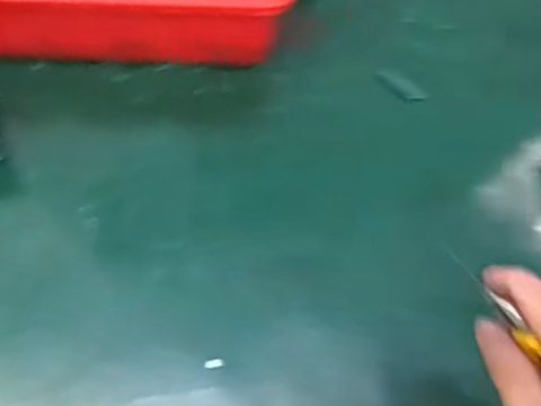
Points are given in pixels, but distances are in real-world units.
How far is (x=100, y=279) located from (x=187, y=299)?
5.5cm

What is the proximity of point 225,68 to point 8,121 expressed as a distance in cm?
16.8

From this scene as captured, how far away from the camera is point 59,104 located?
0.459 meters

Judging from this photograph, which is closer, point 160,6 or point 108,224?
point 108,224

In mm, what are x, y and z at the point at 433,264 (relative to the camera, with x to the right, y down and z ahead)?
(102, 38, 423)

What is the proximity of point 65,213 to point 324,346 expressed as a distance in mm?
185

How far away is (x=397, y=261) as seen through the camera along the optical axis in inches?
16.72

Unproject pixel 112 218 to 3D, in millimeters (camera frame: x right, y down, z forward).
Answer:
(-104, 10, 416)

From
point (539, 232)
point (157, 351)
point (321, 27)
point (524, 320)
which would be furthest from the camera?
point (321, 27)

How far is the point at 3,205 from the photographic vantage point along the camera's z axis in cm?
41.9

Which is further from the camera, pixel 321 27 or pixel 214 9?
pixel 321 27

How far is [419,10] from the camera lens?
21.70 inches

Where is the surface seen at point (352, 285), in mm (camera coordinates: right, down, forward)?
(50, 51, 412)

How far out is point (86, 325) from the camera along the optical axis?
38.0cm

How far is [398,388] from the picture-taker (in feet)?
1.260

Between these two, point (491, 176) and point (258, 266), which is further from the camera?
point (491, 176)

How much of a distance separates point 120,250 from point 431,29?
319 millimetres

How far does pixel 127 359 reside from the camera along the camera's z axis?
376 millimetres

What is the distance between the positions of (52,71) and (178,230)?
16.5 centimetres

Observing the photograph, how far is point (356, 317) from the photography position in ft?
1.318

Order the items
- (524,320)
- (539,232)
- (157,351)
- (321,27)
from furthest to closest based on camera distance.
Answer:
(321,27), (539,232), (157,351), (524,320)

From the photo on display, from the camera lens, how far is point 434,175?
46.5 cm

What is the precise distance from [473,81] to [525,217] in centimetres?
11.9
